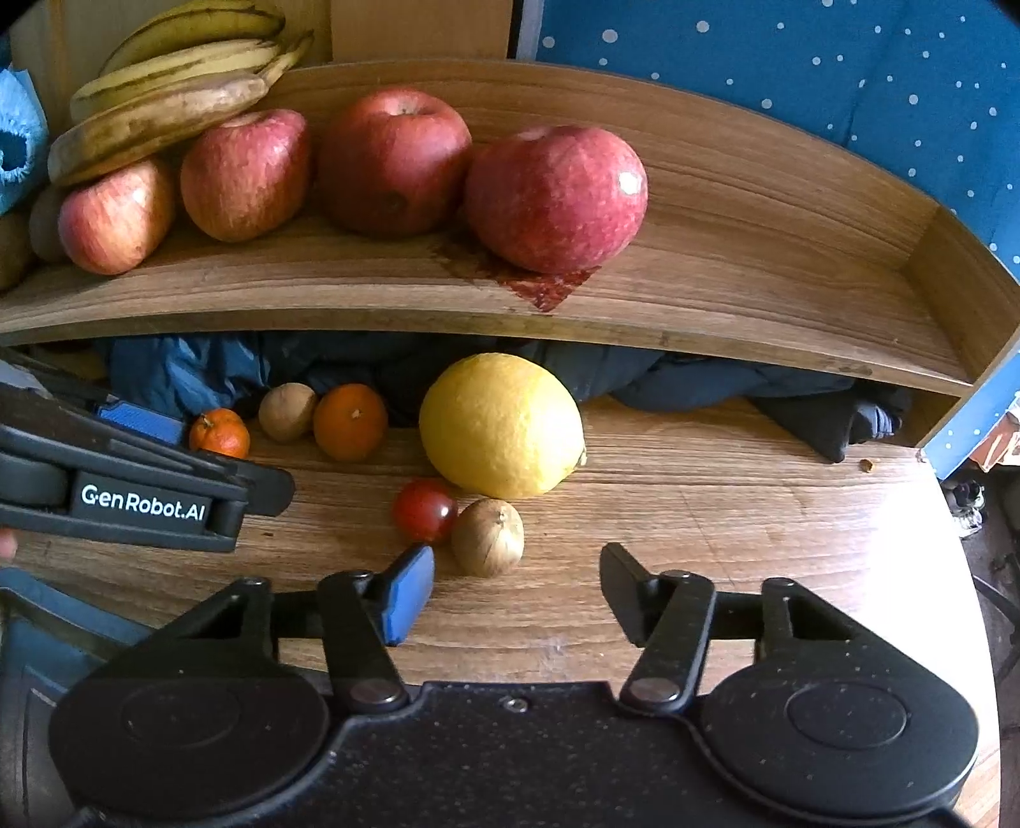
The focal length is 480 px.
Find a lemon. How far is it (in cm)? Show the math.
Location: (501, 427)
Opposite edges: (422, 442), (578, 410)
Size in pixels = √((578 - 422)² + (442 - 410)²) = 159 px
Actual size ≈ 6.0 cm
Distance = focal length × actual size / size in pixels = 480 × 6.0 / 159 = 18.1 cm
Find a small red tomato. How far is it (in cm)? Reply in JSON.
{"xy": [422, 507], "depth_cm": 17.3}
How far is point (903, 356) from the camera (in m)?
0.188
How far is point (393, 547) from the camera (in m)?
0.181
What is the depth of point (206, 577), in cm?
16.1
